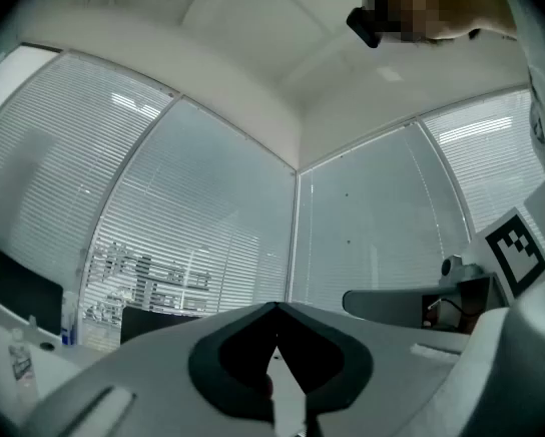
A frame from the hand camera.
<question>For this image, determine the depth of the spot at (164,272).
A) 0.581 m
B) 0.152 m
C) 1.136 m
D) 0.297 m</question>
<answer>A</answer>
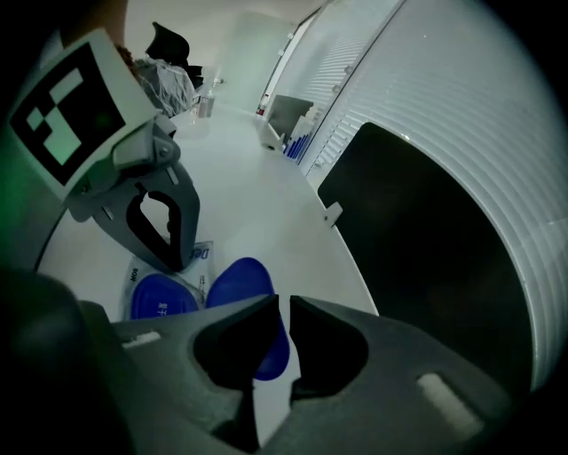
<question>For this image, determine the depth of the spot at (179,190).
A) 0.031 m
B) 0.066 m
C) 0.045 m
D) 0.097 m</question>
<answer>D</answer>
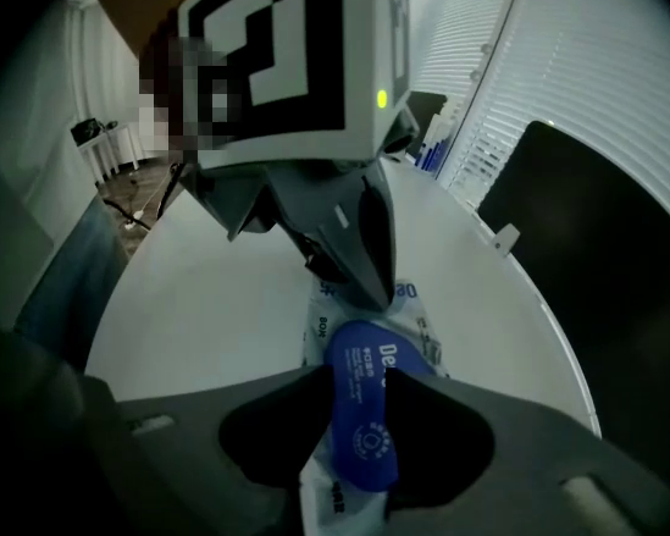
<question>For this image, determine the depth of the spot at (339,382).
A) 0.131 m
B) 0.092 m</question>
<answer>B</answer>
